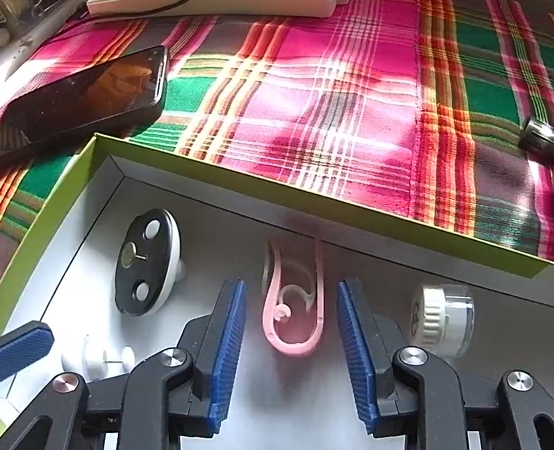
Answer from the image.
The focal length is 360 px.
**Depth order question: does the box at x=233, y=186 come after the point at x=217, y=158 going away from the camera?**
No

**The point at x=67, y=225 — depth (cm)?**
15.5 centimetres

**What depth does the camera see the point at x=395, y=182 at (cm)?**
16.6 centimetres

**Hey, which is nearer the camera, the point at x=286, y=344 or the point at x=149, y=396?**
The point at x=149, y=396

**If I'm looking through this camera, how far away is the point at x=258, y=203 (cm)?**
14.6 centimetres

**depth from camera for the point at x=336, y=27
(in cm)**
23.6 centimetres

